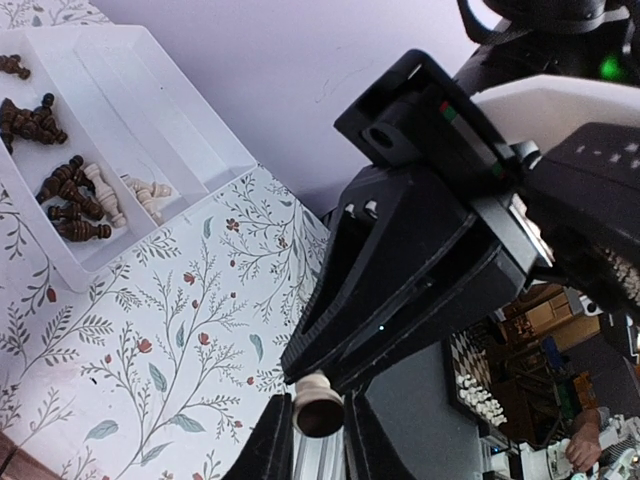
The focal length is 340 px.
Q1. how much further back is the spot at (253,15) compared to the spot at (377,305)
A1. 317 mm

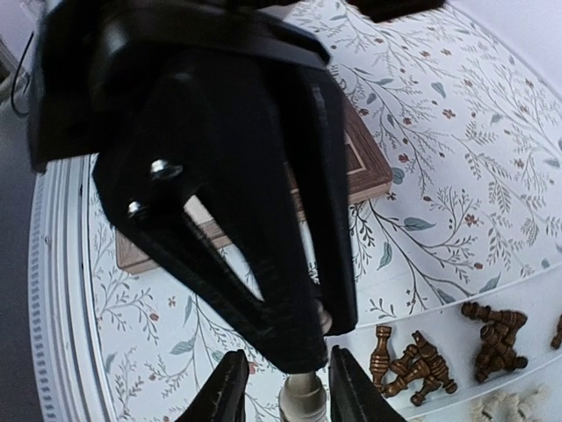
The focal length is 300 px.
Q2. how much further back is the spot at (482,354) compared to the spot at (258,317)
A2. 116 mm

